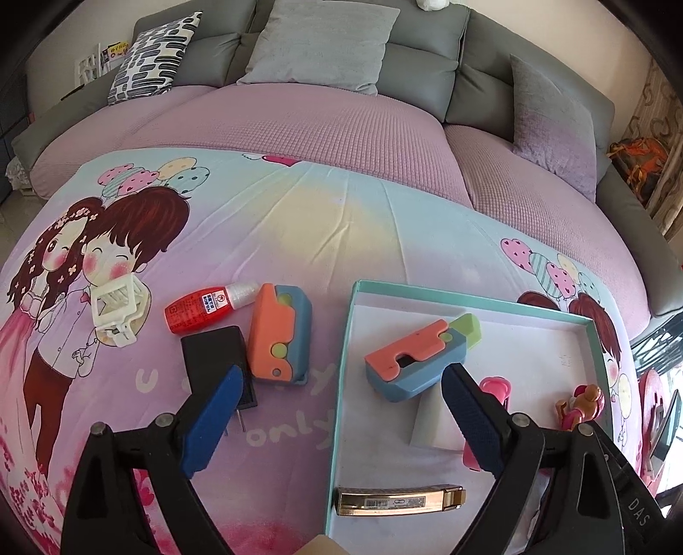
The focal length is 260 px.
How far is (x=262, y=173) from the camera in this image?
0.918 feet

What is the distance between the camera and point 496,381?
5.14 inches

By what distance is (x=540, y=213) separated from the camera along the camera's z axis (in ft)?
1.21

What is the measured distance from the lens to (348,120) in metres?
0.42

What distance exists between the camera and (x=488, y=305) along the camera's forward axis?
0.19 metres

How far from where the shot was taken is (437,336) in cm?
16.9

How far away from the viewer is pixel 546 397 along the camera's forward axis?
0.17 meters

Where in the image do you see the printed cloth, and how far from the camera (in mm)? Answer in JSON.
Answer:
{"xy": [299, 222], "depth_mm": 240}

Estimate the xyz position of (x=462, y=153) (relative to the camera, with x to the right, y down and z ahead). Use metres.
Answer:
(0.291, -0.333, 0.510)

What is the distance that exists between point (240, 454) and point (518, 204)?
0.52 m

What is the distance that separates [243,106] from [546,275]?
619 mm

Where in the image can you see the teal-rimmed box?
(347, 342)

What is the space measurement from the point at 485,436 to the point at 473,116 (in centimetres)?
89.8

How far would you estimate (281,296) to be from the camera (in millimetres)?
179

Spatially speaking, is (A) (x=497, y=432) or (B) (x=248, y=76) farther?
(B) (x=248, y=76)

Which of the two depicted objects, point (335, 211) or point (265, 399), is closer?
point (265, 399)

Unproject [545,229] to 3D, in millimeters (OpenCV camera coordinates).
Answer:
(372, -118, 358)

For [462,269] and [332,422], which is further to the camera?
[462,269]

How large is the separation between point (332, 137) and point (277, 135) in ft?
0.29
